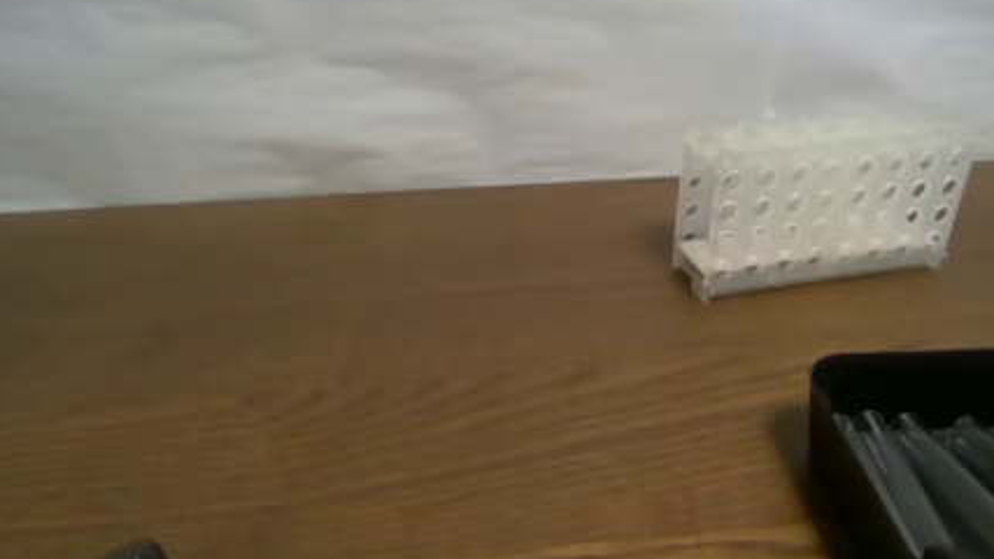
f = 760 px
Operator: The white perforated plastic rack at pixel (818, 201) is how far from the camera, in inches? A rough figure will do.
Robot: Approximately 18 in.
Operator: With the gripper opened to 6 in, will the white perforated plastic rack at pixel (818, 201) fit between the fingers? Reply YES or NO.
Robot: YES
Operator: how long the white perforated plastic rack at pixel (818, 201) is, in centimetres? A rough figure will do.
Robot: Estimated 18 cm.
